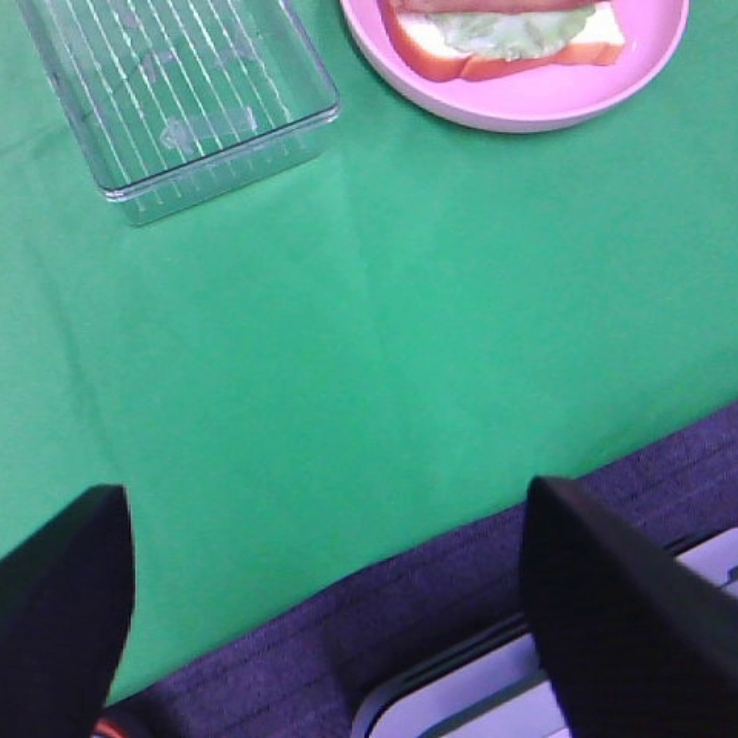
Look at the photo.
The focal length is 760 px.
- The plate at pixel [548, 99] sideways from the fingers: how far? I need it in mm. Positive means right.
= 138
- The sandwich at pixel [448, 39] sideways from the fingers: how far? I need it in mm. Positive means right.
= 77
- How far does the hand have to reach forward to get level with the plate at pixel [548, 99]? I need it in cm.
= 37.2
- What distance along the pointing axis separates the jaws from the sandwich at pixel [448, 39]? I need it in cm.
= 37.0
